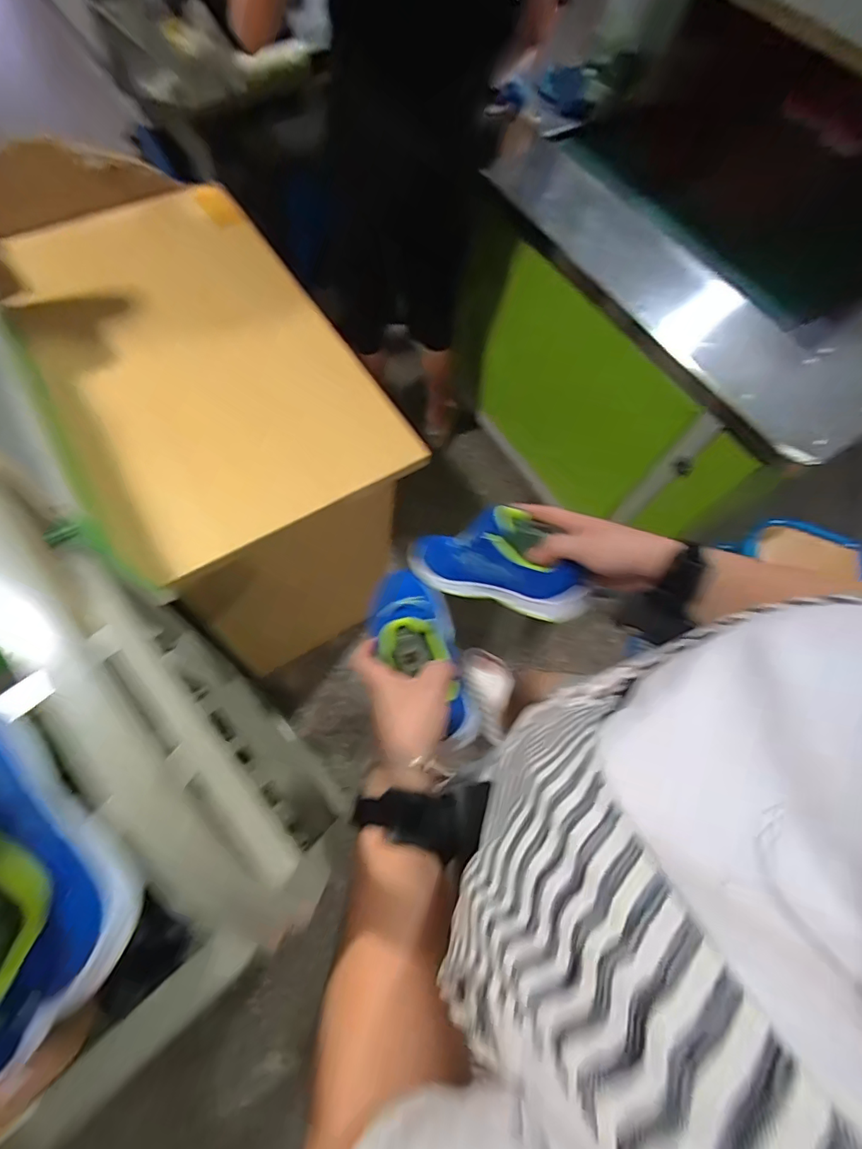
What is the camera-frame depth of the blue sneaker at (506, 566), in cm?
55.9
